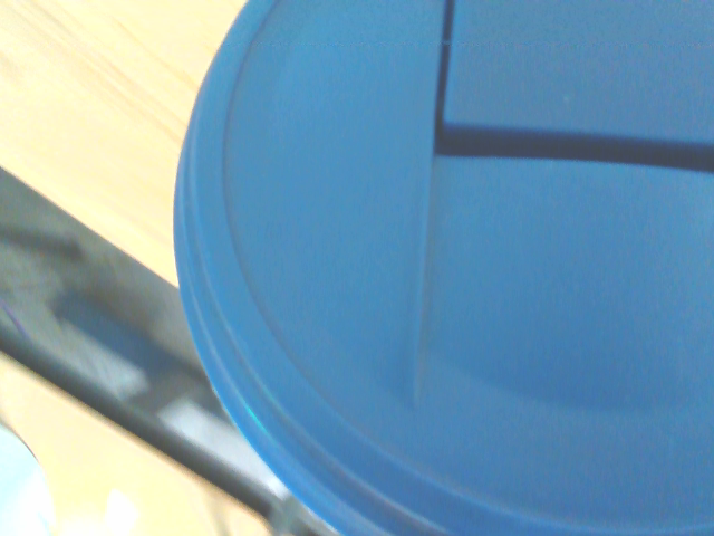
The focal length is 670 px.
How far is the spot at pixel (146, 462) to the spot at pixel (259, 508)? (Unit: inches) Answer in JSON.
Answer:
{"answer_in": 3.4}
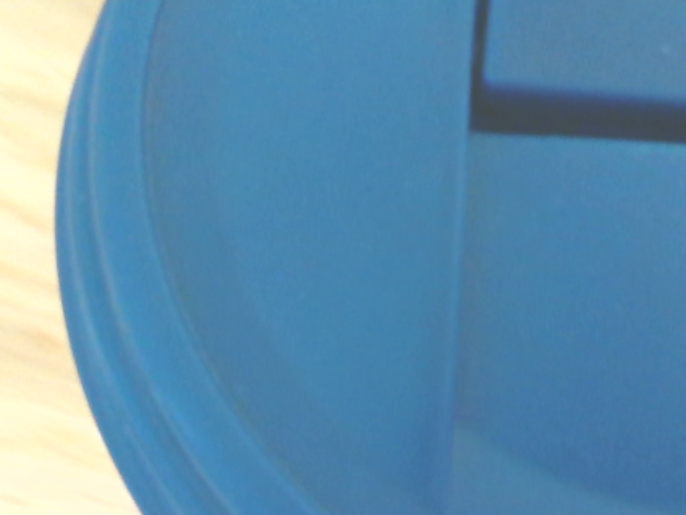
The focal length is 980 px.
How far is the spot at pixel (88, 13) to the spot at pixel (8, 361)? (Unit: inches) Answer in JSON.
Answer:
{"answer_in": 5.0}
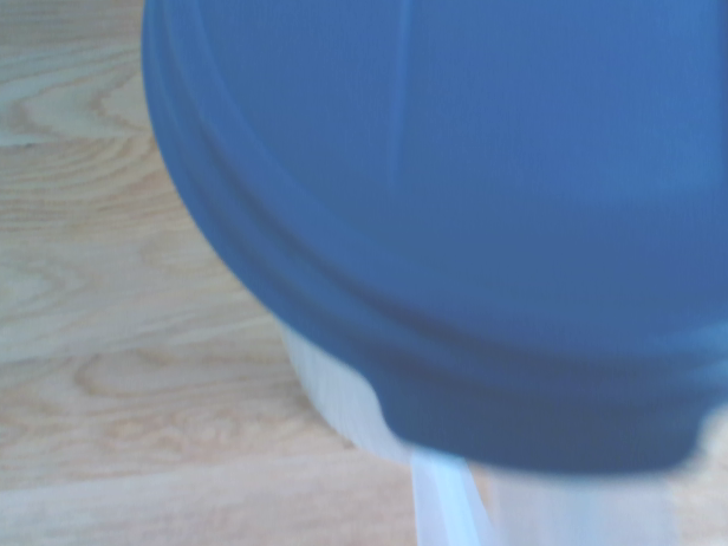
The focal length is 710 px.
How far is the spot at pixel (364, 450) to the spot at pixel (285, 371)? (Unit: inches) Answer in JSON.
Answer:
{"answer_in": 1.8}
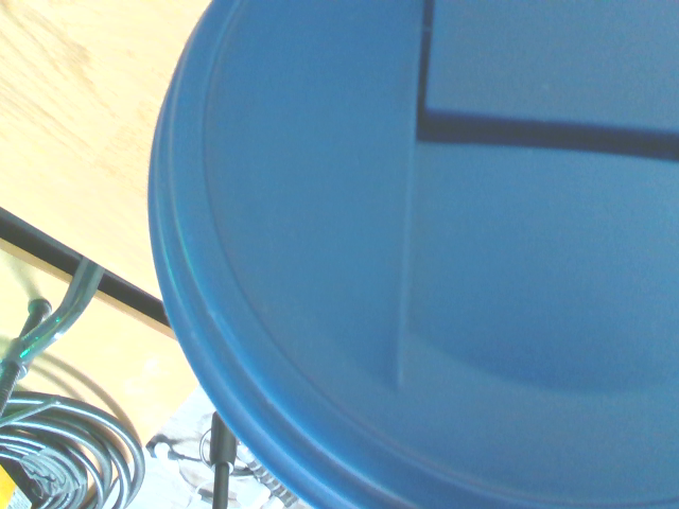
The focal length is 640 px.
How far is the spot at pixel (47, 115) to the spot at pixel (107, 218)? (Unit: inches) Answer in JSON.
Answer:
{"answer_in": 2.4}
